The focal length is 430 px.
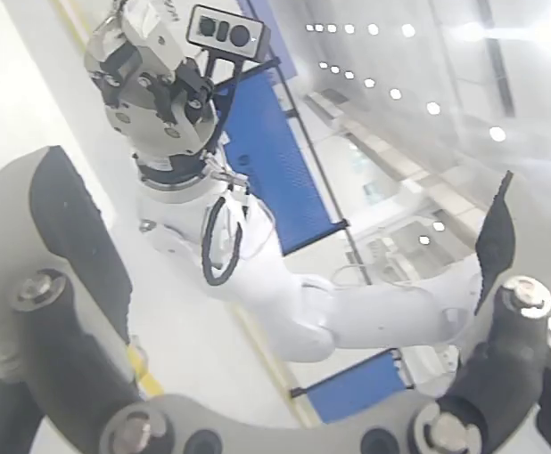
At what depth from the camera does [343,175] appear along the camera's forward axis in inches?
291.20

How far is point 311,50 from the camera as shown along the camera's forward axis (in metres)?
7.497

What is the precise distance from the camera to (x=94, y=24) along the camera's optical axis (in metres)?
2.774

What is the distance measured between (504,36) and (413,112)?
8.644 feet

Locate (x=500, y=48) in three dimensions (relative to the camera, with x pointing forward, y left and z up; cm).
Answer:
(424.8, -245.6, 192.3)

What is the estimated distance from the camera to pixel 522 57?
404.8 centimetres

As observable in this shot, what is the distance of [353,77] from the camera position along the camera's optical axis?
780.5 centimetres

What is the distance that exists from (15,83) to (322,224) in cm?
312.8

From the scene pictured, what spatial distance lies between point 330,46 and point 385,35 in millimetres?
1485

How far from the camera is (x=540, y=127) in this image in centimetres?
434.6

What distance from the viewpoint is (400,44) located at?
6023mm

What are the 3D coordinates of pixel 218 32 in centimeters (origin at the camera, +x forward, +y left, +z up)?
(34.8, 4.9, 16.6)

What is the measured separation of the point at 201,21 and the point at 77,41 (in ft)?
9.820

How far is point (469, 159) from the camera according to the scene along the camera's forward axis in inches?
233.65

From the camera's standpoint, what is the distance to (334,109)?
300.64 inches

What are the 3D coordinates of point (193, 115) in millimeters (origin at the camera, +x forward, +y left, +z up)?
(307, 60, 81)
